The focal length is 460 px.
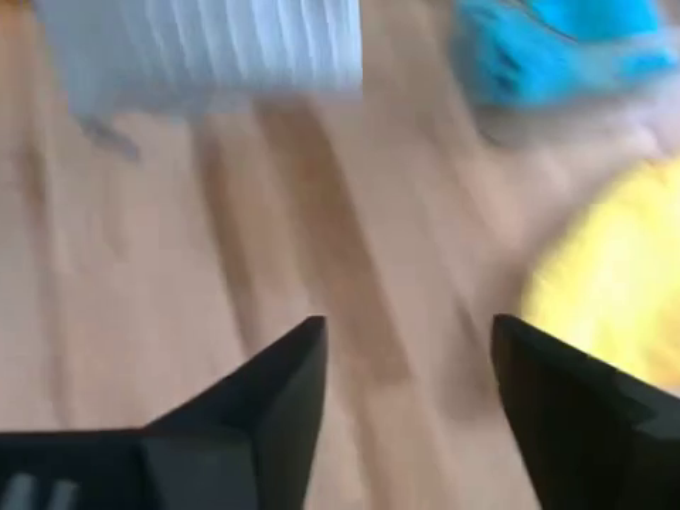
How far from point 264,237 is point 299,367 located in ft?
0.677

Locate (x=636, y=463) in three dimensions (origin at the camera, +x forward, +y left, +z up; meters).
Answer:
(0.055, -0.037, -0.026)

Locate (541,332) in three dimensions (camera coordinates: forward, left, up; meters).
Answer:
(0.091, -0.041, -0.016)

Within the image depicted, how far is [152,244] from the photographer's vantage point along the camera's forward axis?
27.4 centimetres

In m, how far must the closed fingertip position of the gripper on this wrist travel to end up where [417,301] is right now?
0.162

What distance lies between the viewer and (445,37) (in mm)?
332

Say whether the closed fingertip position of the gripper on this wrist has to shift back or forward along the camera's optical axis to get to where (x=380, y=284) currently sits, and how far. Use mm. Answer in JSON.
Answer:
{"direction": "forward", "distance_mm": 162}

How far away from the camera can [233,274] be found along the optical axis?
27.0 centimetres

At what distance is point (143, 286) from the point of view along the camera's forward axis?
0.266 meters

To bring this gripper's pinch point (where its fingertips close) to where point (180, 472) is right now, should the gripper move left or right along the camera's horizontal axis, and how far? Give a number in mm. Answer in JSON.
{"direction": "left", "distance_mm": 32}

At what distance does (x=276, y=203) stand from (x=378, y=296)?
0.085 m

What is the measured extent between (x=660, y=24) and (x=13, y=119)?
445mm

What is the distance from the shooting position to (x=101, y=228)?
0.908 feet

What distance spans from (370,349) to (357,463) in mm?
60

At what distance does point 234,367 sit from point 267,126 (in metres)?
0.153

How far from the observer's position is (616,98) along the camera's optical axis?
32.1cm

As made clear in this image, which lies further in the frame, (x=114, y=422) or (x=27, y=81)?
(x=27, y=81)

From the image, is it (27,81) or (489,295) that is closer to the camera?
(489,295)

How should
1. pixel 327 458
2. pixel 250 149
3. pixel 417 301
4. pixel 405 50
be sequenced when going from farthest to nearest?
1. pixel 405 50
2. pixel 250 149
3. pixel 417 301
4. pixel 327 458

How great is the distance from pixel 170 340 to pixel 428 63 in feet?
0.822

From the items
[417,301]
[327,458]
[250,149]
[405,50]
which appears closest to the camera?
[327,458]

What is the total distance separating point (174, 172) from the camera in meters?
0.291

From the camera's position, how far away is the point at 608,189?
0.281 meters

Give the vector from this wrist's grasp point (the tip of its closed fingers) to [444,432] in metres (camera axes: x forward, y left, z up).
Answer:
(0.136, -0.039, -0.077)

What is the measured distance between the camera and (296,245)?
27.7 cm

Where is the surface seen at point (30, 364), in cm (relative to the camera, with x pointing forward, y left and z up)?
(25.1, 16.3, -5.8)

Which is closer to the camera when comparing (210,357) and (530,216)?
(210,357)
